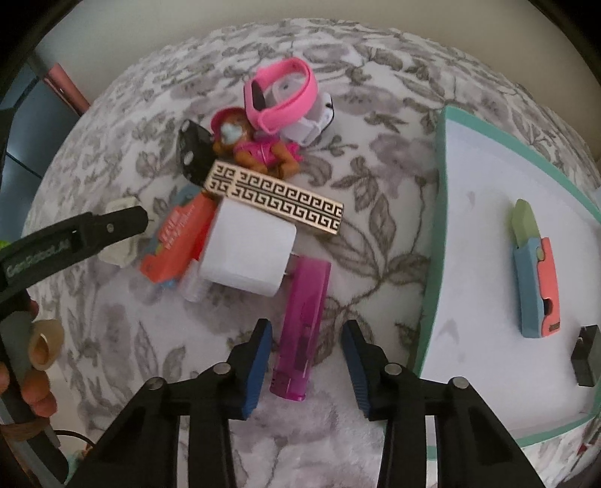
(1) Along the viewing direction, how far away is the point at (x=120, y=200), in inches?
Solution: Around 5.6 in.
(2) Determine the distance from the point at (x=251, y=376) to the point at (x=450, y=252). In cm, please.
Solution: Around 13.3 cm, point to point.
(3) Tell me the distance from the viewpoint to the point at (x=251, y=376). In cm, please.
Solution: Estimated at 7.8 cm.
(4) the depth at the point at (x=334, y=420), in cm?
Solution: I'd say 11.4 cm.
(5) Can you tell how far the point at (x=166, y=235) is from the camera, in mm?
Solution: Depth: 132 mm.
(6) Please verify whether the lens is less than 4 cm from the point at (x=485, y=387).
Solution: No
